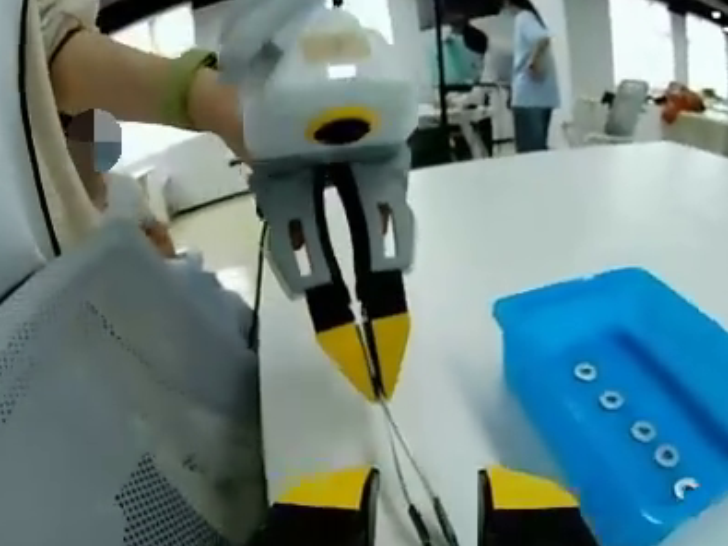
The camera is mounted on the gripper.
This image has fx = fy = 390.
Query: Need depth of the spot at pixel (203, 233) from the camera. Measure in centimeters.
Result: Maybe 316.7 centimeters.
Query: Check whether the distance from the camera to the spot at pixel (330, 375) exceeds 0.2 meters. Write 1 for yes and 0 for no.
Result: 1
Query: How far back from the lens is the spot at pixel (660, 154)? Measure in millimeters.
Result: Maybe 727 millimeters.
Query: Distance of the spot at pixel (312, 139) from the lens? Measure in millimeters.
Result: About 149 millimeters from the camera.
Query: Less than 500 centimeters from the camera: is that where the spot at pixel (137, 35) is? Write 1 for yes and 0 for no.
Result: 1
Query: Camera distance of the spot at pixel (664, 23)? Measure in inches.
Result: It's about 129.8 inches away.
